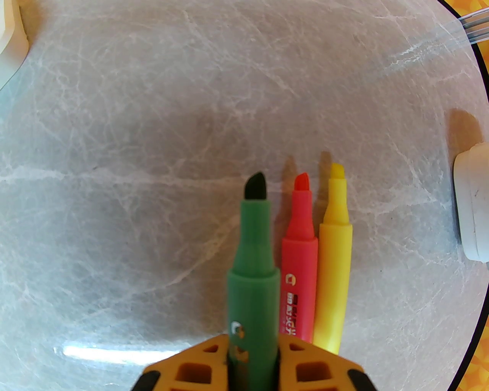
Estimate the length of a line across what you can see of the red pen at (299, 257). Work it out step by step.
Real size: about 1.4 cm
Edge pixels: (282, 257), (317, 258)
Size in the image = sqrt((317 - 282)^2 + (258 - 257)^2) = 35 px
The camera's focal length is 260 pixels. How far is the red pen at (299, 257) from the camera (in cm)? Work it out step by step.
Depth = focal length * real size / size in the image = 260 * 1.4 / 35 = 10.4 cm
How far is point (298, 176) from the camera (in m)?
0.103
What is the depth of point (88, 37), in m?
0.078
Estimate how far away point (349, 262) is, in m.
0.102
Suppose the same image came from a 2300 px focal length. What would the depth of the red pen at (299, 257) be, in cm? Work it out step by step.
Depth = focal length * real size / size in the image = 2300 * 1.4 / 35 = 92.0 cm
